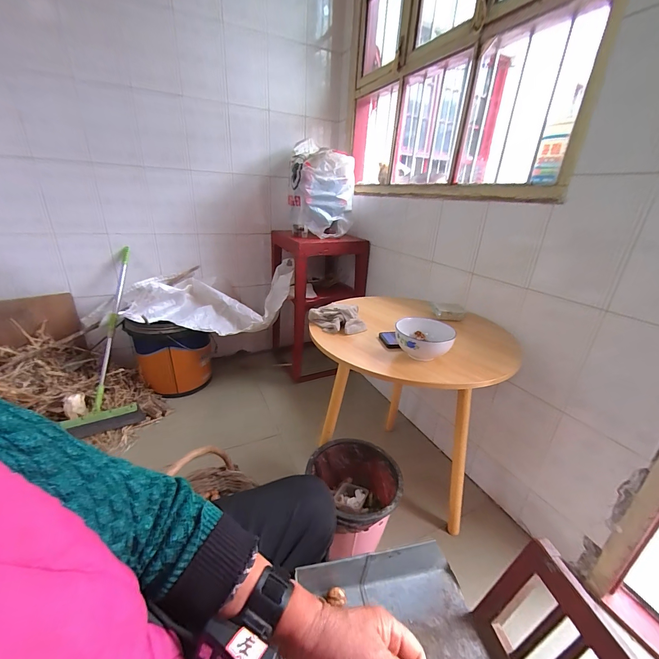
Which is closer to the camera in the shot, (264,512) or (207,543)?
(207,543)

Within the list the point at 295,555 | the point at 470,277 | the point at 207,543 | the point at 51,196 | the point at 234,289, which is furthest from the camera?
the point at 234,289

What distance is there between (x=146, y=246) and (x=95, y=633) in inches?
71.91

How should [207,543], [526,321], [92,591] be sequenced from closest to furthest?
1. [92,591]
2. [207,543]
3. [526,321]

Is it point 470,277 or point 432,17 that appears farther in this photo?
point 432,17

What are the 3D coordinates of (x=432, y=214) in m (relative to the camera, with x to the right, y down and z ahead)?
(0.424, -0.474, 1.277)

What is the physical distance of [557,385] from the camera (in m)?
0.882

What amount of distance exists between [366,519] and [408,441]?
2.386ft

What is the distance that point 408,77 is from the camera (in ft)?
4.673

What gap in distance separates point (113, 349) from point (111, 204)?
739mm

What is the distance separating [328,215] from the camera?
1.574 meters

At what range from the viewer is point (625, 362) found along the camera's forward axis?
746mm

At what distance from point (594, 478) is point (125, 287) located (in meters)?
2.011

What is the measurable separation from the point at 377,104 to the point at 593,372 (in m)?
1.741

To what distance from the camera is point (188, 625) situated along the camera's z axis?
0.289 m

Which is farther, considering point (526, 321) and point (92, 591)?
point (526, 321)

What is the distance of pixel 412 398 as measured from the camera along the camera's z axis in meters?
1.497

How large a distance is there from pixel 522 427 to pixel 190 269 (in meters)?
1.711

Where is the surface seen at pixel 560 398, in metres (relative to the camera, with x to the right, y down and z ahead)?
(0.649, 0.193, 0.873)

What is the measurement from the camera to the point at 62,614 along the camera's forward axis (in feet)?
0.472

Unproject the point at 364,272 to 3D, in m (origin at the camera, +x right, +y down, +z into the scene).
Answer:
(0.203, -0.332, 1.816)

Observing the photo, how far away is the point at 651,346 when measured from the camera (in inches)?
27.57

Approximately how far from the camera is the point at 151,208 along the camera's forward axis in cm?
160.1
